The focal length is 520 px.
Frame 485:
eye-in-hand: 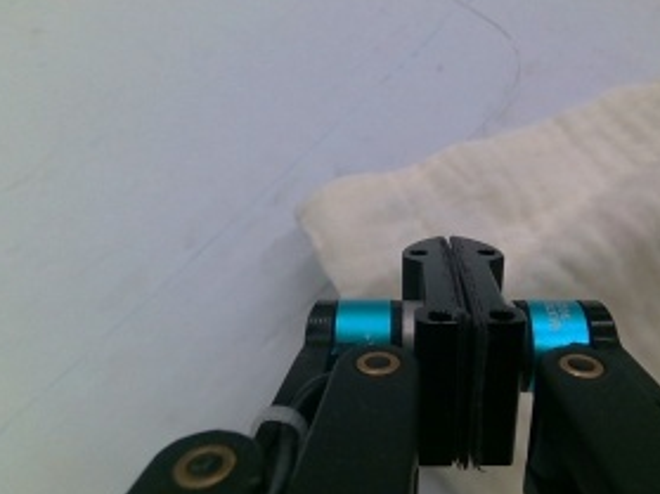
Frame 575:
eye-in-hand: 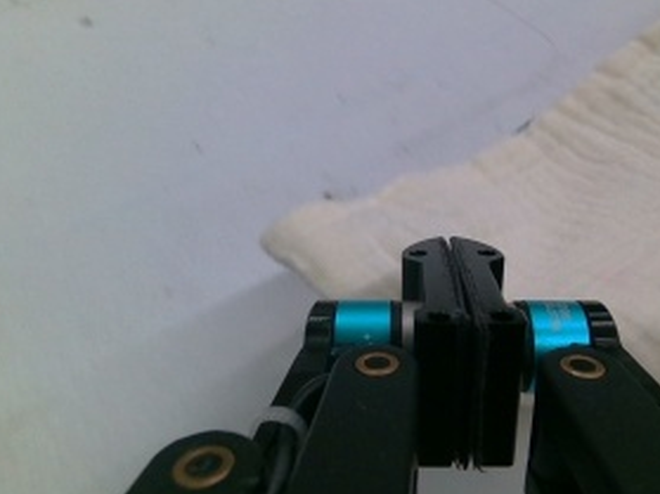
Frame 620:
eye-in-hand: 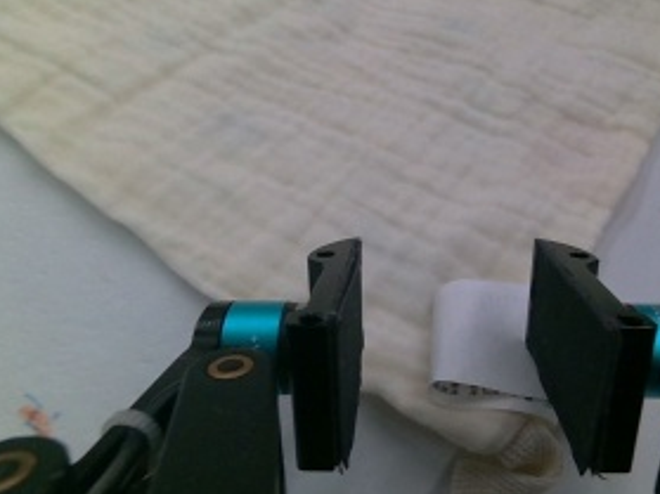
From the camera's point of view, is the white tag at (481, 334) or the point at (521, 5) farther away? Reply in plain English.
Out of the point at (521, 5) and the white tag at (481, 334), the one further from the camera is the point at (521, 5).
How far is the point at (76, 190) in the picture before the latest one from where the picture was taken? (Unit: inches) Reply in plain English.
The scene depth at the point at (76, 190) in the picture before the latest one is 7.7 in.
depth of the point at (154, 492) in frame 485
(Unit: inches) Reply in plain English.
The depth of the point at (154, 492) in frame 485 is 2.2 in.
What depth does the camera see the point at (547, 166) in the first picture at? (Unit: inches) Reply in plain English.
The estimated depth of the point at (547, 166) in the first picture from the camera is 5.5 in.
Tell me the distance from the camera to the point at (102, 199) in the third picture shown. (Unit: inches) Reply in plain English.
Seen from the camera, the point at (102, 199) in the third picture shown lies at a depth of 5.8 in.
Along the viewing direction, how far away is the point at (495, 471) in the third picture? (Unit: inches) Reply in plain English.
Seen from the camera, the point at (495, 471) in the third picture lies at a depth of 4.1 in.
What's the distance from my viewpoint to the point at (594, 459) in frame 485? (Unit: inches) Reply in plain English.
The point at (594, 459) in frame 485 is at a depth of 2.1 in.
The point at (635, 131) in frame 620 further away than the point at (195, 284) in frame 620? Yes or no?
yes
